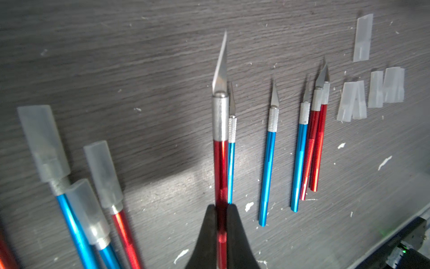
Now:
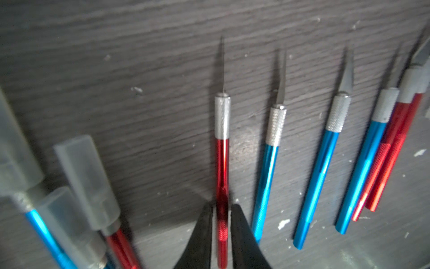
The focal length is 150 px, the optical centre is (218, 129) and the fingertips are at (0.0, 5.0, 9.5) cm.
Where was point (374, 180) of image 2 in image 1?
[309, 166]
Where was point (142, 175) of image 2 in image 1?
[139, 169]
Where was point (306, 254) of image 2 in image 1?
[272, 233]
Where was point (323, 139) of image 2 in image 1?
[267, 138]
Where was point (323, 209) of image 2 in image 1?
[278, 192]
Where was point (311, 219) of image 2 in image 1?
[268, 200]
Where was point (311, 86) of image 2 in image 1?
[253, 102]
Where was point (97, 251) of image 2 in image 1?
[105, 228]
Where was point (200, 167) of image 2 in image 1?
[181, 161]
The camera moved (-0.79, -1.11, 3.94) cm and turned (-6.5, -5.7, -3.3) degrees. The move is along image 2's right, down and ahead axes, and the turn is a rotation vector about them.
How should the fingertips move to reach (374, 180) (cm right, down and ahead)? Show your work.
In image 1: (309, 166)
Lens distortion: small
With the camera's turn undone = (309, 166) rotated by (6.5, 5.7, 3.3) degrees = (326, 156)
Disparity in x = 326 - 374 = -48 px
Pixels from centre = 326 - 218 = 108 px
Depth = (focal length × move right - pixels from centre × move ahead) / disparity = (150 × (-0.79) - 108 × 3.94) / (-48) = (-118.5 - 425.52) / (-48) = -544.02 / (-48) = 11.3 cm
Right of the camera ≈ 11.8 cm
Down from the camera ≈ 3.6 cm
From the fingertips = (right, down, depth) - fingertips = (11.8, 3.6, 11.3) - (0.0, 5.0, 9.5) = (11.8, -1.4, 1.8) cm
Would closing now pinch that exact spot? no
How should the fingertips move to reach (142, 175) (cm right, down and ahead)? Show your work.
In image 1: (139, 169)
Lens distortion: small
With the camera's turn undone = (139, 169) rotated by (6.5, 5.7, 3.3) degrees = (157, 146)
Disparity in y = 146 - 175 = -29 px
Pixels from centre = 146 - 129 = 17 px
Depth = (focal length × move down - pixels from centre × move ahead) / disparity = (150 × (-1.11) - 17 × 3.94) / (-29) = (-166.5 - 66.98) / (-29) = -233.48 / (-29) = 8.1 cm
Right of the camera ≈ -4.1 cm
Down from the camera ≈ 2.3 cm
From the fingertips = (right, down, depth) - fingertips = (-4.1, 2.3, 8.1) - (0.0, 5.0, 9.5) = (-4.1, -2.7, -1.4) cm
Would closing now pinch that exact spot? no
